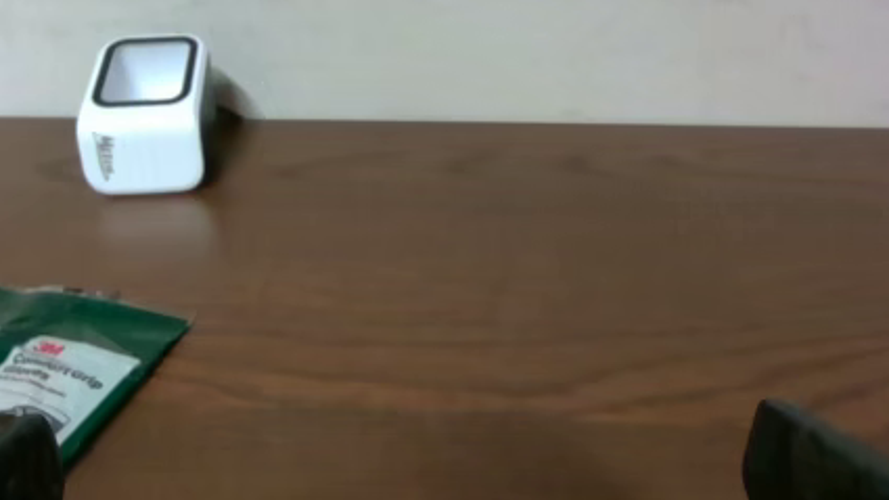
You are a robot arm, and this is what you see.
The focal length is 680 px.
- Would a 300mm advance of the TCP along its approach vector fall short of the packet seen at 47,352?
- No.
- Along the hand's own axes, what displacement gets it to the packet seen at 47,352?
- Move the gripper 16.9cm to the left, 12.4cm down and 20.0cm forward.
